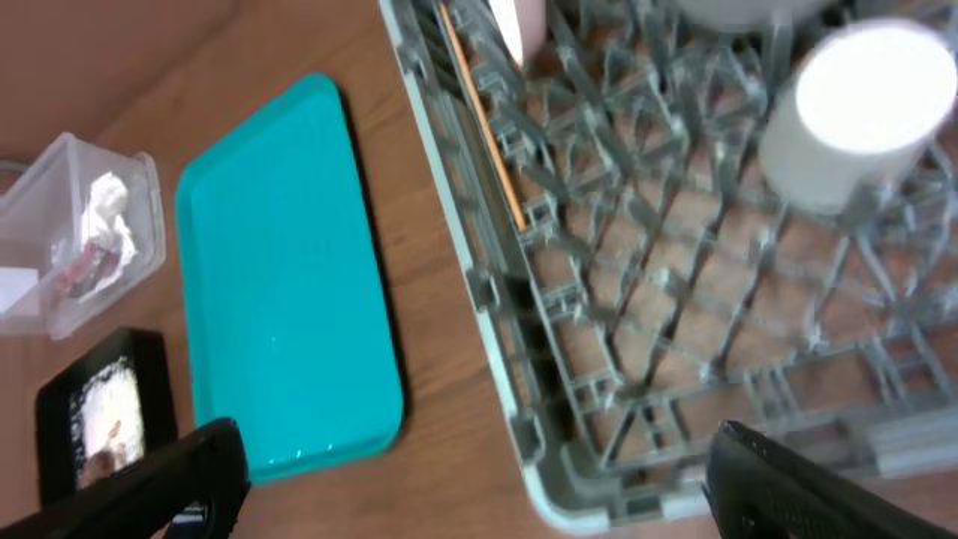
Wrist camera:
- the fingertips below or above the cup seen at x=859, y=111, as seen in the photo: Below
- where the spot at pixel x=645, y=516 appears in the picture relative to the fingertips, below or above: Below
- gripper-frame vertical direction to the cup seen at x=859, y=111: Up
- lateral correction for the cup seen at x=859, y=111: Right
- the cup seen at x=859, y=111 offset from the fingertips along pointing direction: 15.2 cm
